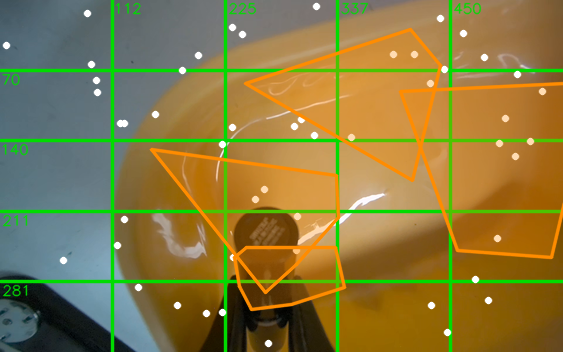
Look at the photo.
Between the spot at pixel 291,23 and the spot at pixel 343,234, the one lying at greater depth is the spot at pixel 343,234.
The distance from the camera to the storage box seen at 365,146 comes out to twelve centimetres.
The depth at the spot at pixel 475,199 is fourteen centimetres.
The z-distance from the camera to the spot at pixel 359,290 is fifteen centimetres.
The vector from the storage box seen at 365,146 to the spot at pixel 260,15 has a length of nine centimetres.
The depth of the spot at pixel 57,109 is nine centimetres.
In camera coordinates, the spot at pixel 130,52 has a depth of nine centimetres.
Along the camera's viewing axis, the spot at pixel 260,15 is ten centimetres out.
